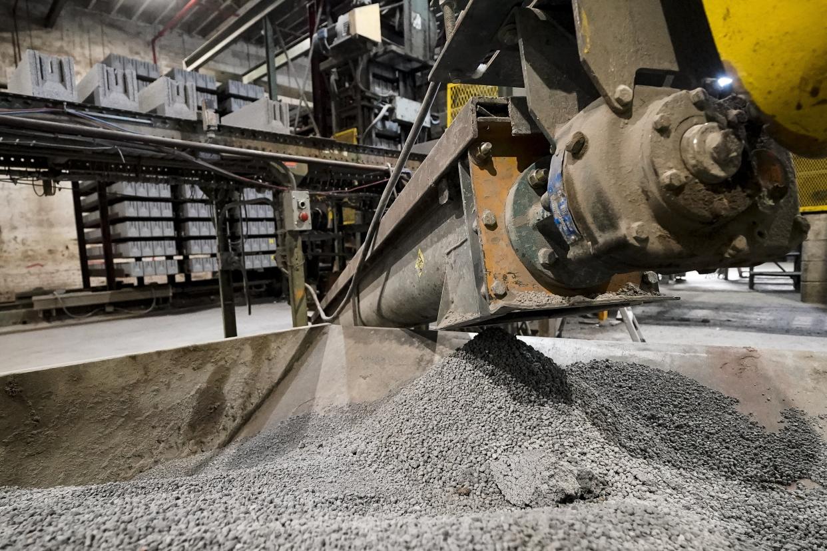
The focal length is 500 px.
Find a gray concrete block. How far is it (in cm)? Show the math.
Position in the image: (262, 116)
Edges: (222, 117), (289, 116)
Apparent size = √((289 − 222)² + (117 − 116)²) = 67 px
Physical size ≈ 45.0 cm
Distance from the camera = focal length × physical size / apparent size = 500 × 45.0 / 67 = 335.8 cm
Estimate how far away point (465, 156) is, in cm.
124.5
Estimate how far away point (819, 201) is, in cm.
333.4
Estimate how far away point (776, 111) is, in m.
0.840
